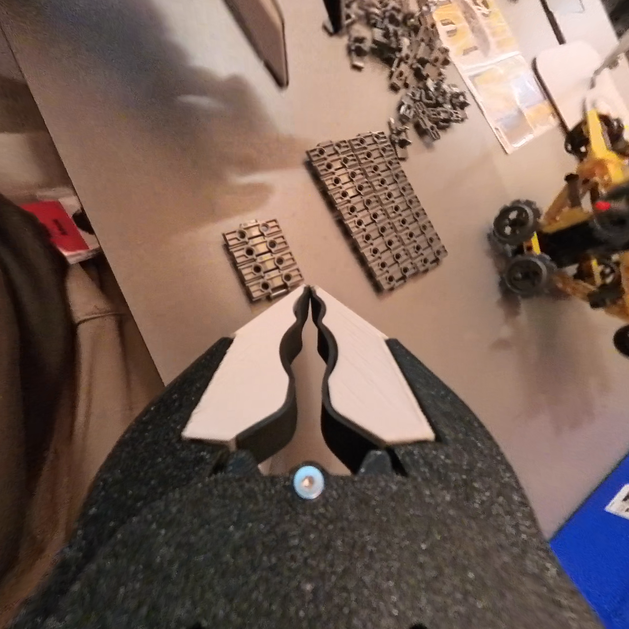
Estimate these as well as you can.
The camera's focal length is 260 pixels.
- If you stretched a string from point (x=303, y=250) straight to point (x=405, y=27), how long would it be in centimetres?
= 24.1
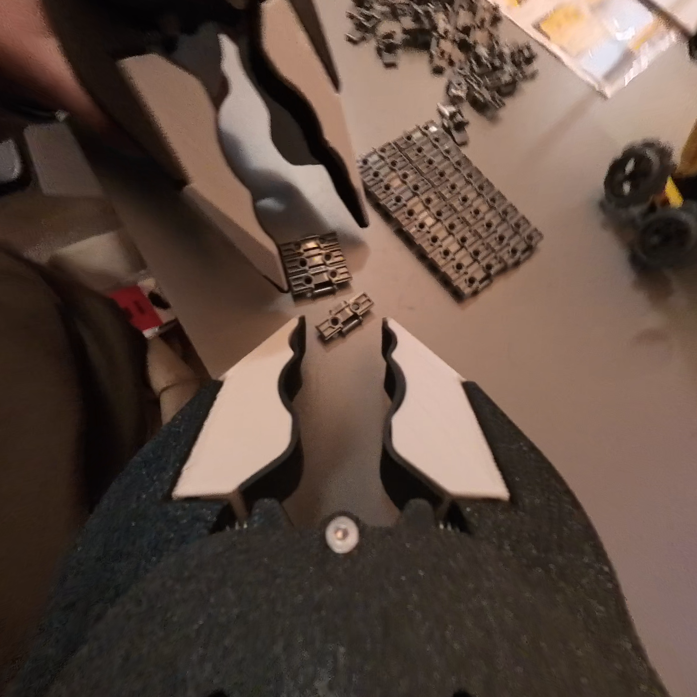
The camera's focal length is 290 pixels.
- If you stretched a string from point (x=677, y=147) straight to point (x=240, y=453), how long would it be in centimetres?
= 38.2
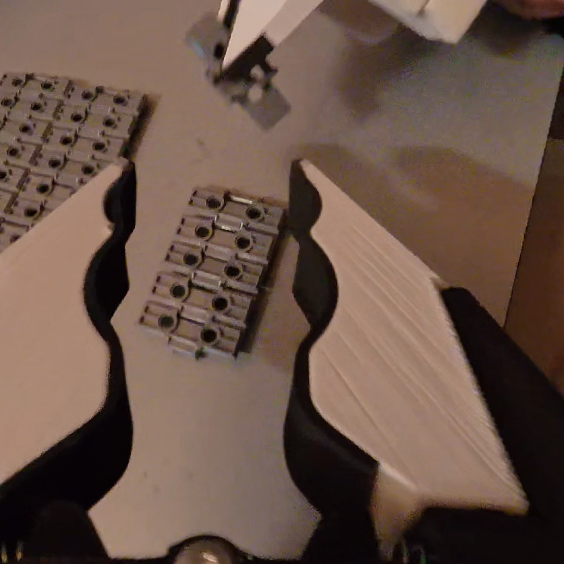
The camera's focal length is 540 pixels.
- If you stretched a string from point (x=85, y=419) straight to point (x=347, y=11), how long would it be in centimetres?
= 22.6
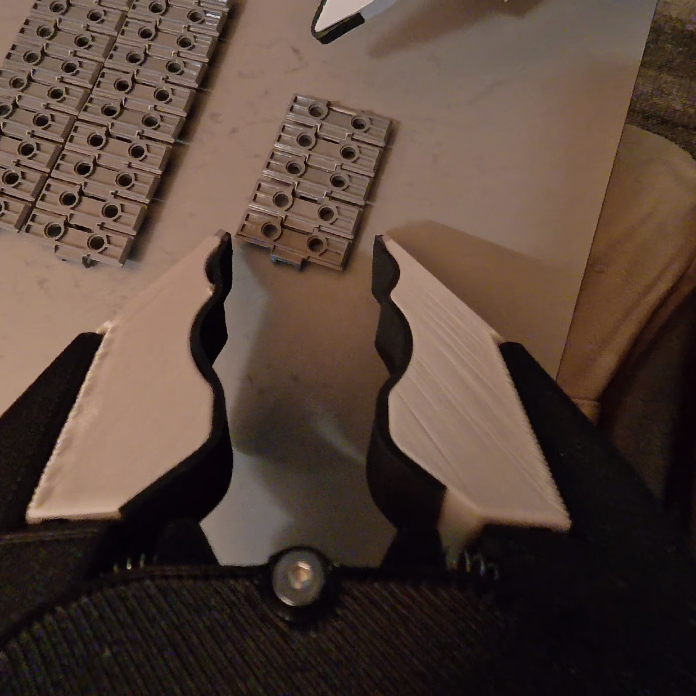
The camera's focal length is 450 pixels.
- If you stretched a string from point (x=615, y=69) straight to point (x=597, y=139), how long would it be in centimetres?
= 3.2
